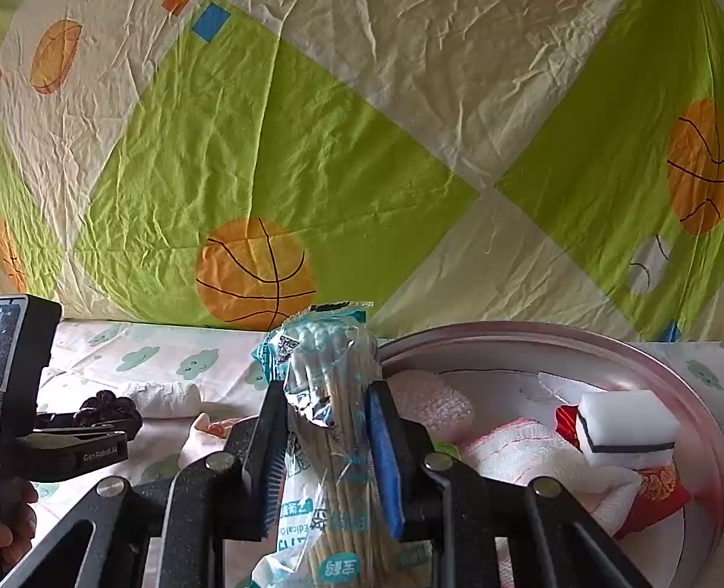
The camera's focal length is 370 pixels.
**Estimate the camera's range to point (x=483, y=84).
(A) 0.133 meters (B) 0.281 meters**
(B) 0.281 meters

**Find the depth of point (x=455, y=394).
(A) 0.261 meters (B) 1.080 meters (C) 0.530 meters (D) 2.197 meters**
(A) 0.261 meters

**depth of point (x=246, y=228)
(A) 0.366 meters (B) 0.237 meters**
(A) 0.366 meters

**Give me the depth of point (x=606, y=242).
(A) 0.480 meters (B) 0.233 meters (C) 0.334 meters**
(C) 0.334 meters

**Camera-to-point (x=519, y=173) range?
(A) 0.443 meters (B) 0.316 meters (C) 0.620 meters (D) 0.869 meters**
(B) 0.316 meters

